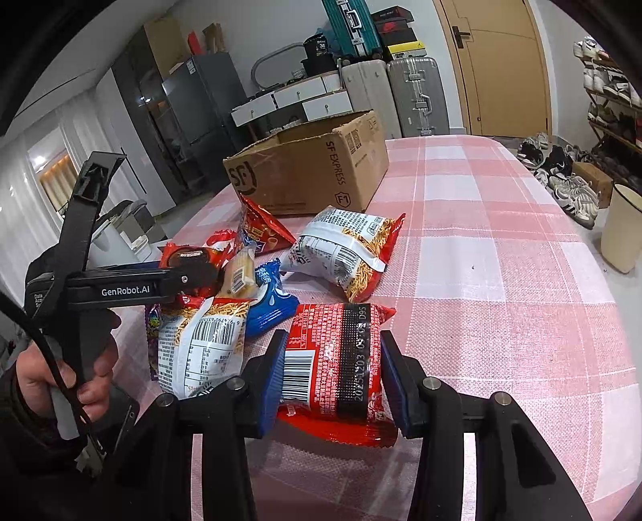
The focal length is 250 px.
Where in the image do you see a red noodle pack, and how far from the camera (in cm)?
[337, 360], 9.6 cm

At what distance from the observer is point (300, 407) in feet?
0.300

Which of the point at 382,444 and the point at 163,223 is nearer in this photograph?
the point at 382,444

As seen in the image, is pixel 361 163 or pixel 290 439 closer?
pixel 290 439

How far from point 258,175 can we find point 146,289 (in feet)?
0.727

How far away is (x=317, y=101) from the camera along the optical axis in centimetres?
144.5

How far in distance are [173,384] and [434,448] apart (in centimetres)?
14.4

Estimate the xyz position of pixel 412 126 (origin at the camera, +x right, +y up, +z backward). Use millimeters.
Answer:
(560, 1061, -1416)

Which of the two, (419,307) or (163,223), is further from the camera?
(163,223)

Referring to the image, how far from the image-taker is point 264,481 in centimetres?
10.7

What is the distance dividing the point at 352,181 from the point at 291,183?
0.257 ft

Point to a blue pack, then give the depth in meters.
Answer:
(269, 304), 0.188 meters

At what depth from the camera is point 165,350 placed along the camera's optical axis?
132 millimetres

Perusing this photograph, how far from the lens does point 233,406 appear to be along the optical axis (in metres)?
0.064

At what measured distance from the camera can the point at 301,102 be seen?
1.474m

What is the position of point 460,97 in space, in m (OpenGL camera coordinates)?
(1.111, 1.567, -1.482)

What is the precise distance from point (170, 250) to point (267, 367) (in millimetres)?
192

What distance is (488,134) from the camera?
1639mm

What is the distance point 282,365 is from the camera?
0.316ft
